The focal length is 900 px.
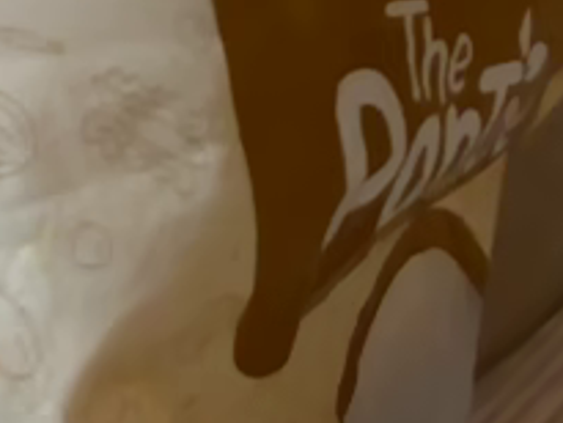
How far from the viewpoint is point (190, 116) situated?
76 mm

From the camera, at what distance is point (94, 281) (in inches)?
2.91

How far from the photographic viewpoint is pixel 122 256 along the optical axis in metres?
0.074

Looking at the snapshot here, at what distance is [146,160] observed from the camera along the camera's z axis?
0.075 meters

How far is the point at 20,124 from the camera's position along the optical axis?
0.073 m

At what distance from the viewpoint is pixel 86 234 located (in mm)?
74

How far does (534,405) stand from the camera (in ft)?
0.851

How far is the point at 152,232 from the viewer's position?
0.075 metres

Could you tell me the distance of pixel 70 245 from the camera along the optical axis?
0.074 metres
